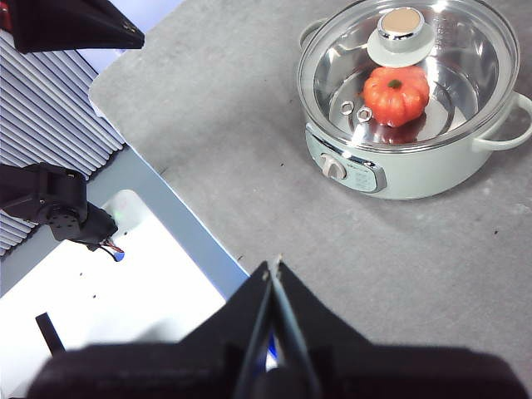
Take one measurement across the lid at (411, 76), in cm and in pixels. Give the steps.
Real size: about 23.6 cm
Opposite edges: (298, 76), (515, 76)
Size in pixels = 515 - 298 = 217 px
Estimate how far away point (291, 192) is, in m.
0.554
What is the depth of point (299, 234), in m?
0.523
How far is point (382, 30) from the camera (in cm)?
38.6
